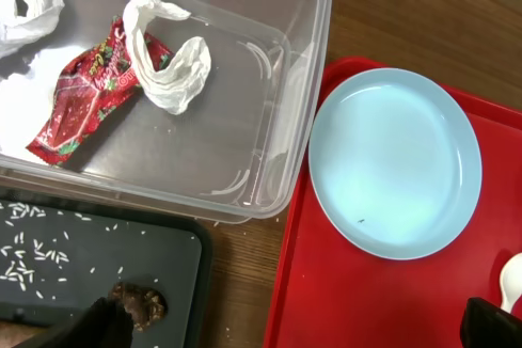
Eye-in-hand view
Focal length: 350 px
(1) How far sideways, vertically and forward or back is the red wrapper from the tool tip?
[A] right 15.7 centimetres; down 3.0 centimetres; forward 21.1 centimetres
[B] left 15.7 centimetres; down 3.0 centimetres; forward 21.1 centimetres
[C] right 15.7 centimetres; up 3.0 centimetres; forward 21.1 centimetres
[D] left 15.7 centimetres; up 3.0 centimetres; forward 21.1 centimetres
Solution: D
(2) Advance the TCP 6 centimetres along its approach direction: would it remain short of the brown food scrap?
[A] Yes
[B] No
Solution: A
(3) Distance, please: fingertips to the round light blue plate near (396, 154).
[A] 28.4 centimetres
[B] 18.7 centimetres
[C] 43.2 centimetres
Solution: A
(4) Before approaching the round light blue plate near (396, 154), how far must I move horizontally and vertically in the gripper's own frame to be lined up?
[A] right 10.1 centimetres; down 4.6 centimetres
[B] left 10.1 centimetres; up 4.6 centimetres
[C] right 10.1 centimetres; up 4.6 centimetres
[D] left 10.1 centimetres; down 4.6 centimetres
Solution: A
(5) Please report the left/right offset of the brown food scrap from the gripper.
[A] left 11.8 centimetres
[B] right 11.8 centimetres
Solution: A
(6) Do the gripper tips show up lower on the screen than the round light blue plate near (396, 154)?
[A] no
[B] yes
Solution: B
